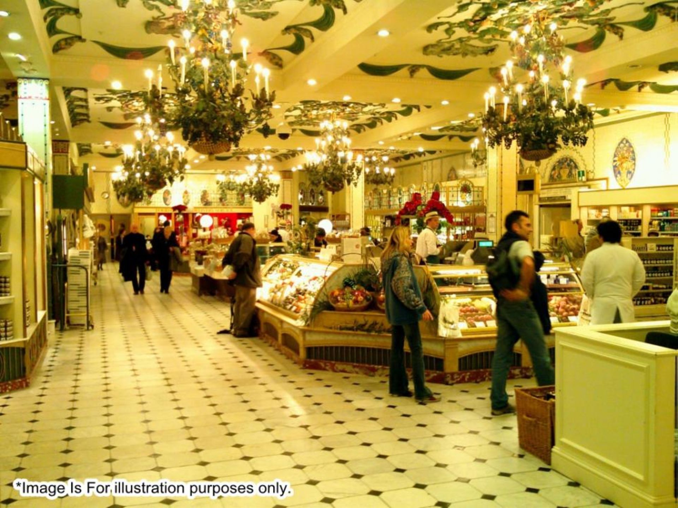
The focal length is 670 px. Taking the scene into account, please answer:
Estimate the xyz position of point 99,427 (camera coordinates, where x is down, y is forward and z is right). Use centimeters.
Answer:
(141, 542, -194)

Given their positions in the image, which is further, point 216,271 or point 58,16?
point 216,271

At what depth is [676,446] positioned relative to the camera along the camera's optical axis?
373cm

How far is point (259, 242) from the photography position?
45.6ft

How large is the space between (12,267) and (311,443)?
3.82 meters

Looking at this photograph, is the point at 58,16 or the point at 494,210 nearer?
the point at 58,16

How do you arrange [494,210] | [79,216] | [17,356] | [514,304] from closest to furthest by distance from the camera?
[514,304] < [17,356] < [494,210] < [79,216]

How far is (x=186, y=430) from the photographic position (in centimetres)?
531

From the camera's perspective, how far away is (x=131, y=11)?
8.27m

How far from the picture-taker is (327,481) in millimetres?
4246

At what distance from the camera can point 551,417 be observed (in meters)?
4.44

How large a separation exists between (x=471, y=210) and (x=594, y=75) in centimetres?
713

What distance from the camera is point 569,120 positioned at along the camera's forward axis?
6.95 meters

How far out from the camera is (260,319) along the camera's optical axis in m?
9.52

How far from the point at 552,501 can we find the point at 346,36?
6244 mm

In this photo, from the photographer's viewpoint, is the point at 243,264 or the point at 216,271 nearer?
the point at 243,264

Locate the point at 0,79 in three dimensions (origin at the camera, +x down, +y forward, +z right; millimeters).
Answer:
(-3021, 11625, -5868)

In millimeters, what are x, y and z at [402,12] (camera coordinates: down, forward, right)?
(-2518, 6977, 656)

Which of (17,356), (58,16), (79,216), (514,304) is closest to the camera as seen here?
(514,304)

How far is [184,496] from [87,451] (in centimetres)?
119

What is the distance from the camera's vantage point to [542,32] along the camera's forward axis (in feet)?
23.8

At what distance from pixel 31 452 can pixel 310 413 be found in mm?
2177

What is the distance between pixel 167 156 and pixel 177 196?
1676cm
